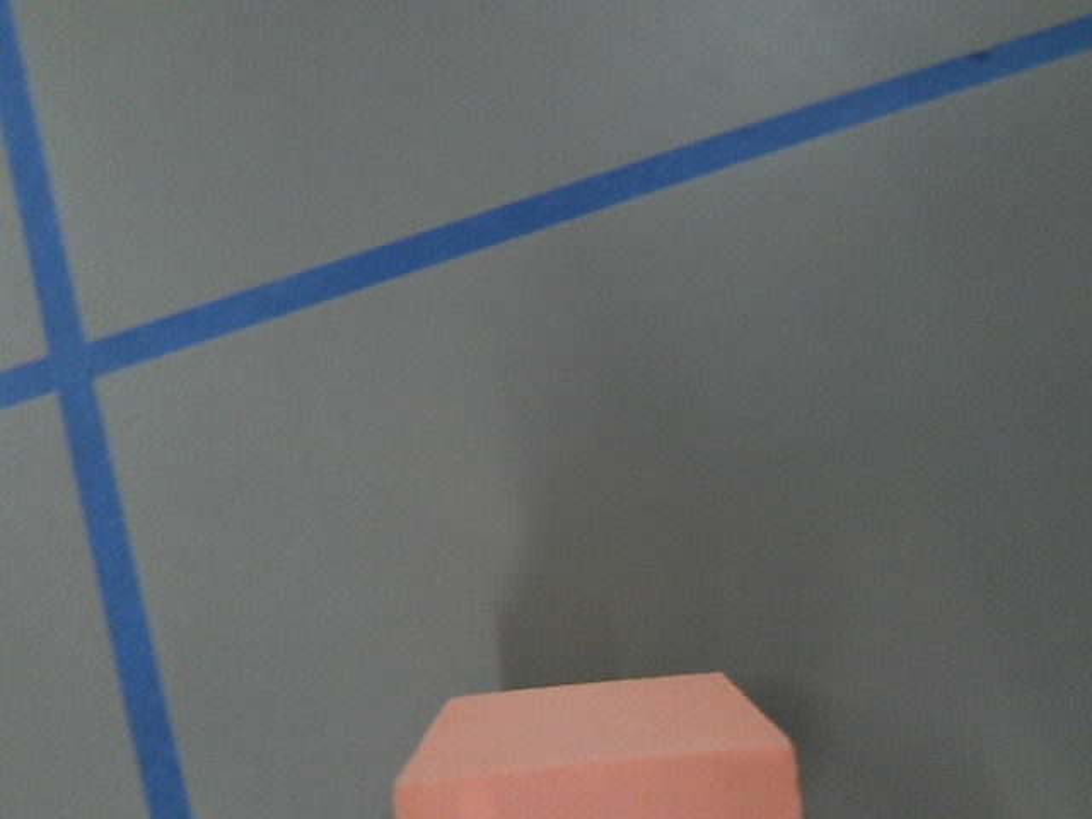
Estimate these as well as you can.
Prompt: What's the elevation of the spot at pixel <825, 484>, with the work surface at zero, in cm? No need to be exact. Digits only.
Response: 0

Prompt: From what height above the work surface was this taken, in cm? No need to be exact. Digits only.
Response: 21

